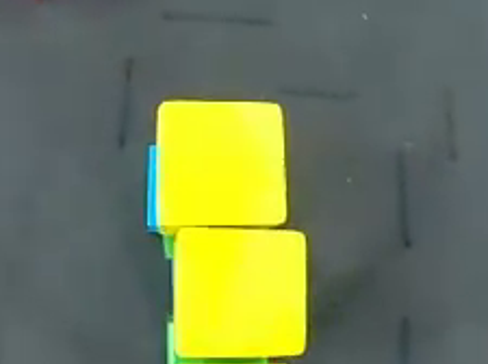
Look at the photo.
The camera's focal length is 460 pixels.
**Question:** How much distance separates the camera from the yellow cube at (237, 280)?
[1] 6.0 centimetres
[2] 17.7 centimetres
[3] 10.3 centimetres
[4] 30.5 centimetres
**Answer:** 3

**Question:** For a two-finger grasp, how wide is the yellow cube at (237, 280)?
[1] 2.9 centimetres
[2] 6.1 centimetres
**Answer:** 1

